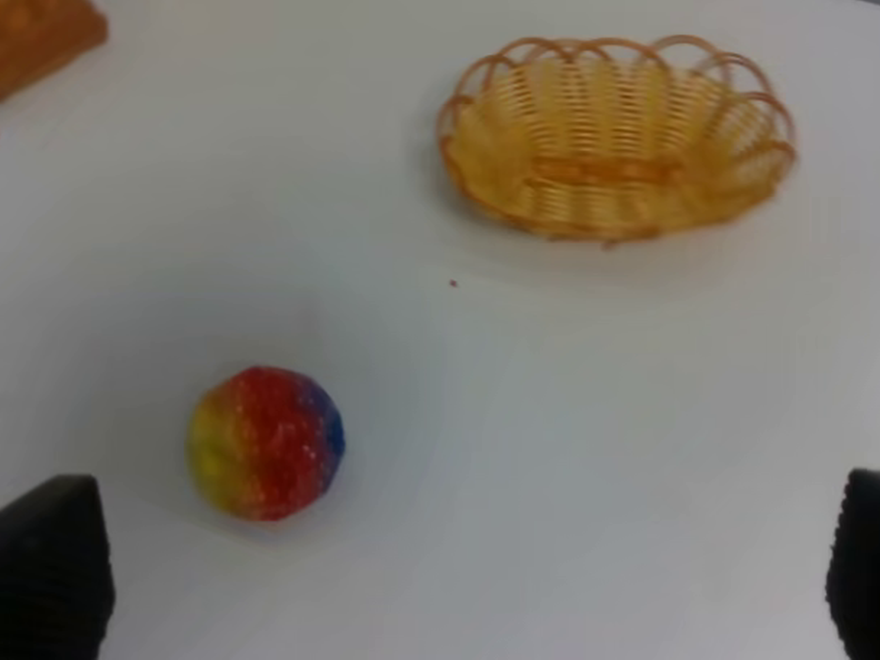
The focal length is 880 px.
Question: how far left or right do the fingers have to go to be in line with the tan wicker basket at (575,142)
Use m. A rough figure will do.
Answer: 0.07m to the right

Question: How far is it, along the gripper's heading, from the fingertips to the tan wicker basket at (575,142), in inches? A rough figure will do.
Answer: 14in

